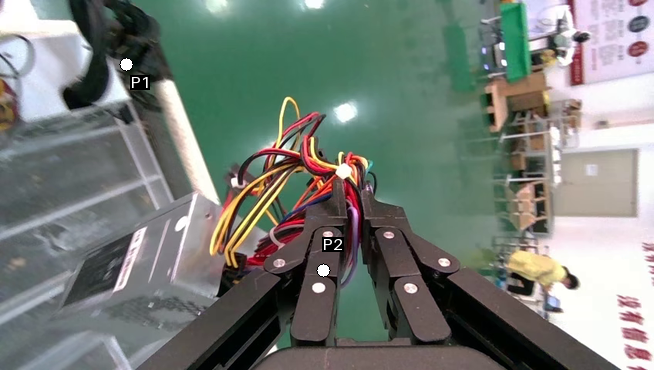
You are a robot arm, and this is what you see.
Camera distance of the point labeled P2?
Looks like 9.7 cm.

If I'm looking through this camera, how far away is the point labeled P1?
Looks like 37.7 cm.

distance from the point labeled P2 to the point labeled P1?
Straight line: 39.7 cm.

